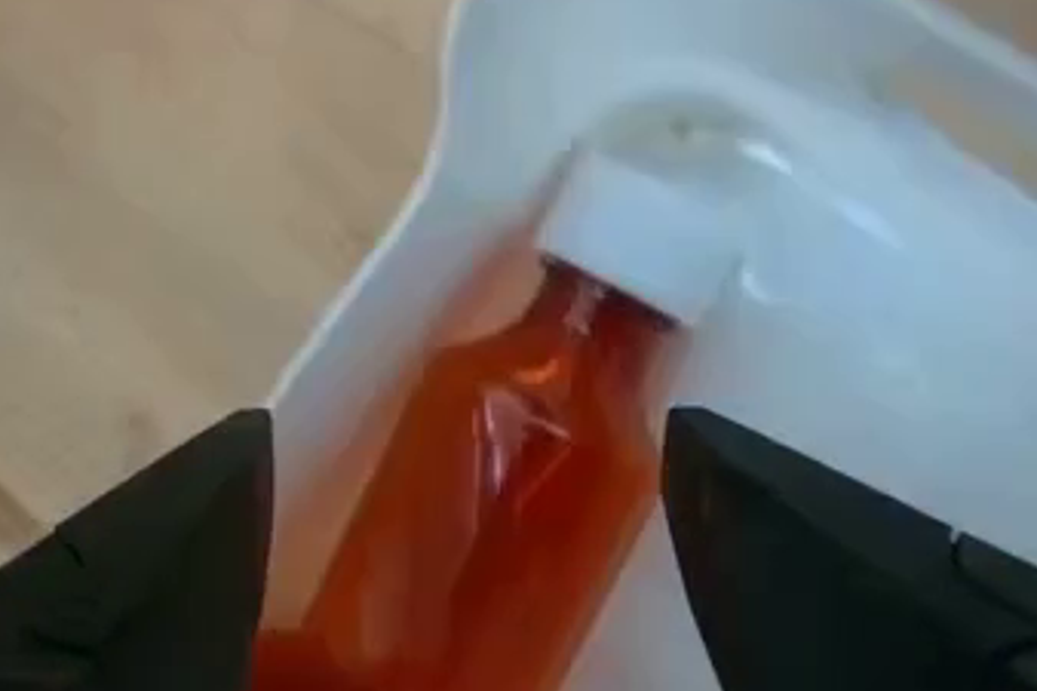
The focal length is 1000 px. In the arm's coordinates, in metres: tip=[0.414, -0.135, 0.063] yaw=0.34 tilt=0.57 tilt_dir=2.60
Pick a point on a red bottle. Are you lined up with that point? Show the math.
Red bottle: at (483, 508)
Where the gripper would land: (569, 418)
Error right in the picture: about -0.014 m
Error up in the picture: about -0.014 m
Picture right, in the arm's axes = (cos(yaw), sin(yaw)) = (cos(0.34), sin(0.34)) = (0.943, 0.333)
Picture up, in the arm's axes = (-sin(yaw), cos(yaw)) = (-0.333, 0.943)
Move = error right * picture right + error up * picture up = -0.014 * (0.943, 0.333) + (-0.014) * (-0.333, 0.943) = (-0.009, -0.018) m
New position = tip + move = (0.414, -0.135) + (-0.009, -0.018) = (0.405, -0.153) m
Length of the move = sqrt((-0.009)^2 + (-0.018)^2) = 0.02012 m
Lined up (within 0.02 m)? 0.02012 >= 0.02, so no
